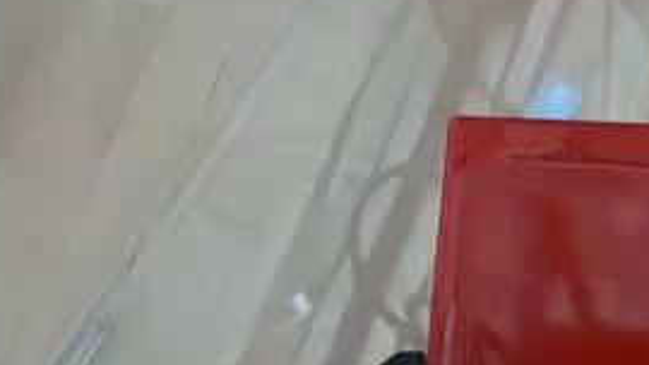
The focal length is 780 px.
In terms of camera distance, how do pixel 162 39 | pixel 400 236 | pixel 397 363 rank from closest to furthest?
pixel 397 363, pixel 400 236, pixel 162 39

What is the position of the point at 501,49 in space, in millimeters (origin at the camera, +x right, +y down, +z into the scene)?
(38, -29, 167)

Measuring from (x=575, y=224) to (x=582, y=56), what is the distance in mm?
76

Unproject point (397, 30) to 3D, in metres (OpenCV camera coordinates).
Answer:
(0.017, -0.033, 0.173)

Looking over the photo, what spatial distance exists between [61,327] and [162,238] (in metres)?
0.028

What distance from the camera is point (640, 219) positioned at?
0.096 metres

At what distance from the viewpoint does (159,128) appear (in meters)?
0.179

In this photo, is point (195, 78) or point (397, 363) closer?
point (397, 363)

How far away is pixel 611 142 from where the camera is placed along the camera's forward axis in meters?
0.101

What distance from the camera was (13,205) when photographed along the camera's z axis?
0.182 metres

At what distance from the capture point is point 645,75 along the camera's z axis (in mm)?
159

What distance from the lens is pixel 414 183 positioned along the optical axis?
16.4cm

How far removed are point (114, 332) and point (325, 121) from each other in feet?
0.205

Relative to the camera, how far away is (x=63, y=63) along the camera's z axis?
18.7cm

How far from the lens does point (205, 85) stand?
179 millimetres

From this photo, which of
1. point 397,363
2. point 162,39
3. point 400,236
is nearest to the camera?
point 397,363

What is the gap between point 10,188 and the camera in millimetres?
183

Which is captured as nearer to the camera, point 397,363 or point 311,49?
point 397,363

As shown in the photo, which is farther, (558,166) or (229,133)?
(229,133)

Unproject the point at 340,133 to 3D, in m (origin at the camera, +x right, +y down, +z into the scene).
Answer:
(0.004, -0.010, 0.170)

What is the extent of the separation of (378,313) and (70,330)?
65 millimetres

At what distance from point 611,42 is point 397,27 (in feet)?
0.152
